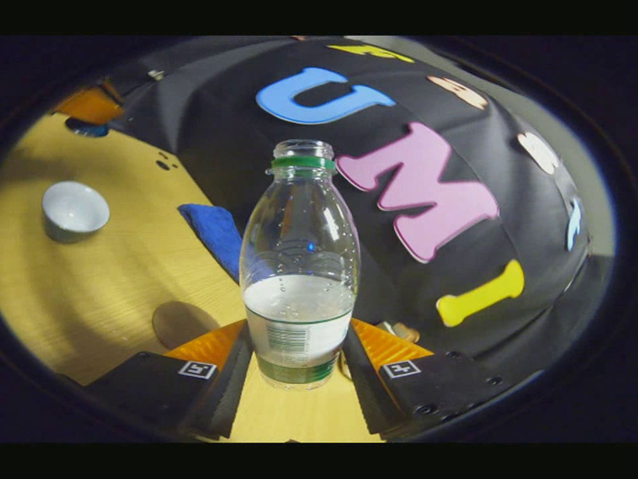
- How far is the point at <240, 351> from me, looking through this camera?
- Approx. 3.5 inches.
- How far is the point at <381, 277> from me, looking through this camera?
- Approx. 20.5 inches.
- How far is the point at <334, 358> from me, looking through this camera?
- Approx. 4.5 inches.
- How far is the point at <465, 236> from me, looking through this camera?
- Approx. 17.5 inches.
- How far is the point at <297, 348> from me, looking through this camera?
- Approx. 3.8 inches.
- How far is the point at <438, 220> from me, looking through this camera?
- Approx. 17.8 inches.
